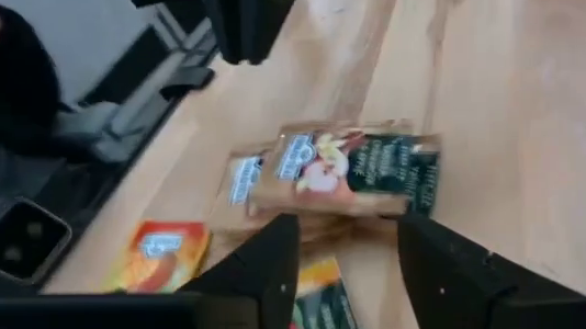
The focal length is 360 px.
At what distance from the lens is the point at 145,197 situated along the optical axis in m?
0.267

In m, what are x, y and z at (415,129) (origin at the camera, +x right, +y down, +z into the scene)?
(0.074, -0.021, 0.209)

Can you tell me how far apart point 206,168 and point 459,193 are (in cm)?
17.1

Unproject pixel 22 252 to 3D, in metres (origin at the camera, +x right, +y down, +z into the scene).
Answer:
(-0.170, 0.056, 0.234)

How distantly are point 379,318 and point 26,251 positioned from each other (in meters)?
0.223

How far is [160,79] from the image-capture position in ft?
7.828

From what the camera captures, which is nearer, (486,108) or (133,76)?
(486,108)

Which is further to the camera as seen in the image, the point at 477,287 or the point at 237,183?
the point at 237,183

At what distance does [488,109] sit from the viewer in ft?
0.650

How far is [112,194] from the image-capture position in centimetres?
28.6

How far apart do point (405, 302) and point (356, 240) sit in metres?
0.038

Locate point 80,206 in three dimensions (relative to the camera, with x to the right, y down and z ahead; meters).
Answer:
(-0.157, 0.031, 0.272)

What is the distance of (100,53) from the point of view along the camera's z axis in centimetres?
204.7

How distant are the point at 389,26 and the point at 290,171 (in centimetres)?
18.3

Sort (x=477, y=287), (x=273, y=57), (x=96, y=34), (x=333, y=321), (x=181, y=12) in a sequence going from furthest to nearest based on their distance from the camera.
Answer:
(x=181, y=12), (x=96, y=34), (x=273, y=57), (x=333, y=321), (x=477, y=287)

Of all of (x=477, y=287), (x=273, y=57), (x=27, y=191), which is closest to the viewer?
(x=477, y=287)

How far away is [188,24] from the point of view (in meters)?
2.590

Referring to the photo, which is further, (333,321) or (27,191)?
(27,191)

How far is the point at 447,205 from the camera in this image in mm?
170

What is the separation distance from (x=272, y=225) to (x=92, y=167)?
0.256 meters

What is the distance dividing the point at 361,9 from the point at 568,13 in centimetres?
16.6

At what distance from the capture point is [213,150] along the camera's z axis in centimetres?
27.4

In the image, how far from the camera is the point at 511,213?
0.155 meters
